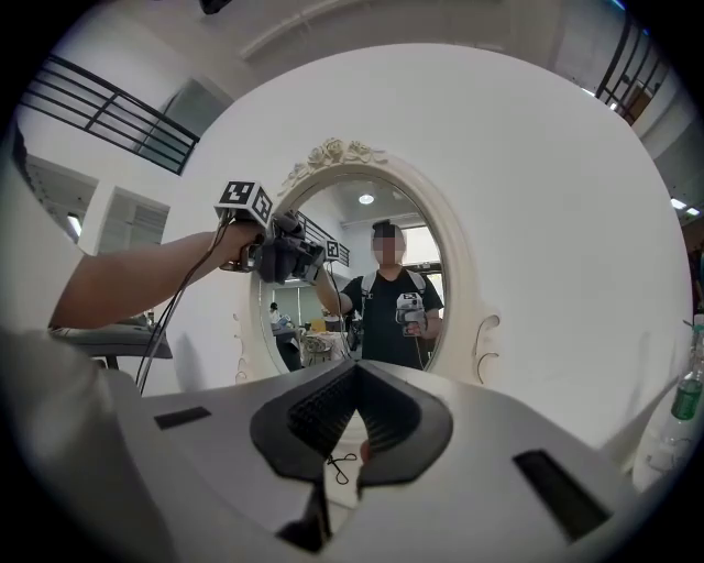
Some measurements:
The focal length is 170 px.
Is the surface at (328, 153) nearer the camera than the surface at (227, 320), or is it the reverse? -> The surface at (328, 153)
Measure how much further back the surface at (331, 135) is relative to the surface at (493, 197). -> 12.3cm
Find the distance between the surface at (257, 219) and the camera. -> 25.7cm
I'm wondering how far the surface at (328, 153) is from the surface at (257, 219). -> 24.5cm
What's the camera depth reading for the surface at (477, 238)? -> 23.6cm
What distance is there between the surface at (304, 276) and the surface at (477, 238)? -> 46.7cm
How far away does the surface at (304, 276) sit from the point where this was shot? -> 51.9cm
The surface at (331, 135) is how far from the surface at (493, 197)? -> 40.3cm
